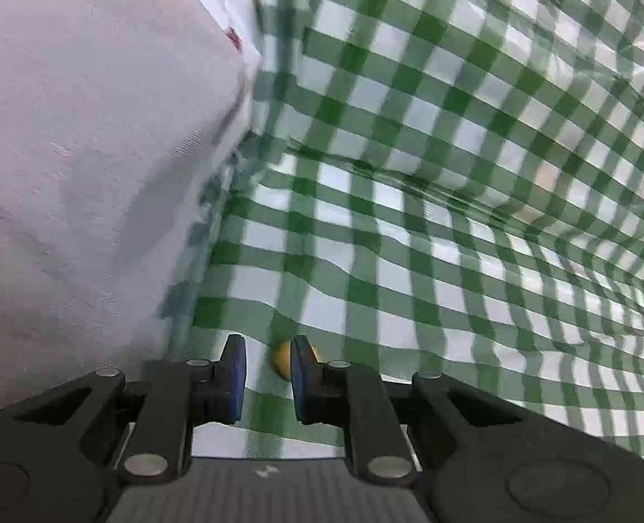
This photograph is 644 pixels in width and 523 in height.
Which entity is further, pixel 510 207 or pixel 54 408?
pixel 510 207

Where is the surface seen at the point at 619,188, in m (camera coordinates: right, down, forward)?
(0.418, -0.094, 0.460)

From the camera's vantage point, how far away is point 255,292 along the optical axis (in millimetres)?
284

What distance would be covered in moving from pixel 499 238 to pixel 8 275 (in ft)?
1.600

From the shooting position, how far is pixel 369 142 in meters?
0.420

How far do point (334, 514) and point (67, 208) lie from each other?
0.121 meters

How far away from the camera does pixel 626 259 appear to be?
21.05 inches

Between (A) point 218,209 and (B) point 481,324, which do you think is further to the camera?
(B) point 481,324

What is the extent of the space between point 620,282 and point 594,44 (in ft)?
1.231

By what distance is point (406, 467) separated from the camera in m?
0.062

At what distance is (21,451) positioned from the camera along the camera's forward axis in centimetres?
5.1

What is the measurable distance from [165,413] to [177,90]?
0.157 m

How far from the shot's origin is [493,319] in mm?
383

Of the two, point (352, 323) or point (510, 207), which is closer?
point (352, 323)

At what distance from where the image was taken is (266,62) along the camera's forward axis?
0.323 metres

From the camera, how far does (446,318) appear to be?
35.6cm

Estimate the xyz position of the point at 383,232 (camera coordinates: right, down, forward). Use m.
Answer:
(0.059, -0.027, 0.396)
